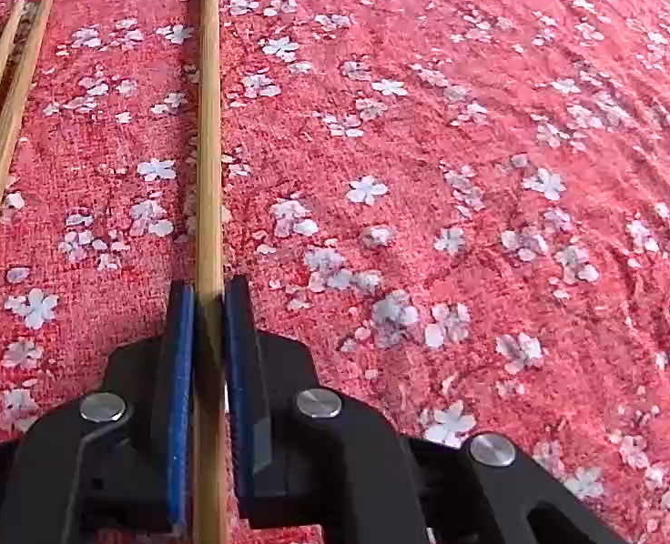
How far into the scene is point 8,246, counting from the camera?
132 mm
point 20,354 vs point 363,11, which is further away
point 363,11
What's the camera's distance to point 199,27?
182 mm
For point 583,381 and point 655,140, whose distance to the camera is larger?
point 655,140
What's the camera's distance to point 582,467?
120 mm
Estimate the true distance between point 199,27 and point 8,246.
104 mm
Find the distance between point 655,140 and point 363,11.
120 mm
